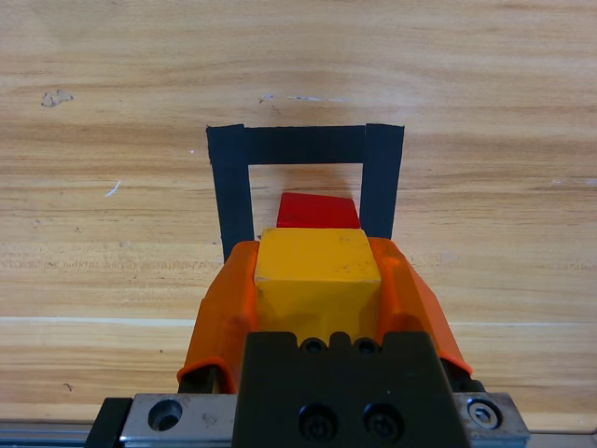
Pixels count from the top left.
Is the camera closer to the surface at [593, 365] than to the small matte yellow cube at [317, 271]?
no

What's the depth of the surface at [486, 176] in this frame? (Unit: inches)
roughly 7.8 inches

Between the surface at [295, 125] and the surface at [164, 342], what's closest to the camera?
the surface at [295, 125]

